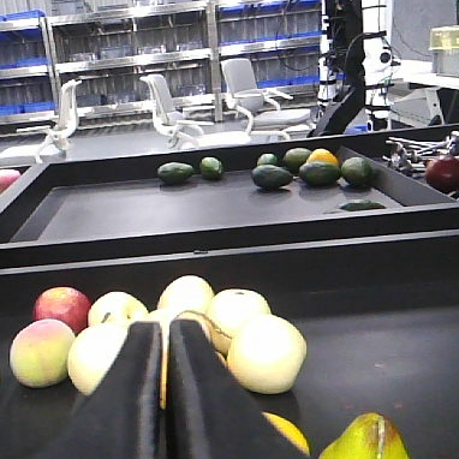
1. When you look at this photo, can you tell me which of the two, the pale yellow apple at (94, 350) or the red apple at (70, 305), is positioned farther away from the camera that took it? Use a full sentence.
Of the pair the pale yellow apple at (94, 350) and the red apple at (70, 305), the one farther out is the red apple.
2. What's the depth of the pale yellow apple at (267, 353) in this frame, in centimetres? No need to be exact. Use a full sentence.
The z-distance from the camera to the pale yellow apple at (267, 353) is 60 centimeters.
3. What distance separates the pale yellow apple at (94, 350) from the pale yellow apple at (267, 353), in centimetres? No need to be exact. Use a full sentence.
Going straight from the pale yellow apple at (94, 350) to the pale yellow apple at (267, 353) covers 18 centimeters.
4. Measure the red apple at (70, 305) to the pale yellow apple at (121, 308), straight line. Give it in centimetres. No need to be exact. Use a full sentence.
The real-world distance between the red apple at (70, 305) and the pale yellow apple at (121, 308) is approximately 8 centimeters.
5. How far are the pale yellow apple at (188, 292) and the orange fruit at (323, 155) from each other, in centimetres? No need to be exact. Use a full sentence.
The distance separating the pale yellow apple at (188, 292) and the orange fruit at (323, 155) is roughly 82 centimeters.
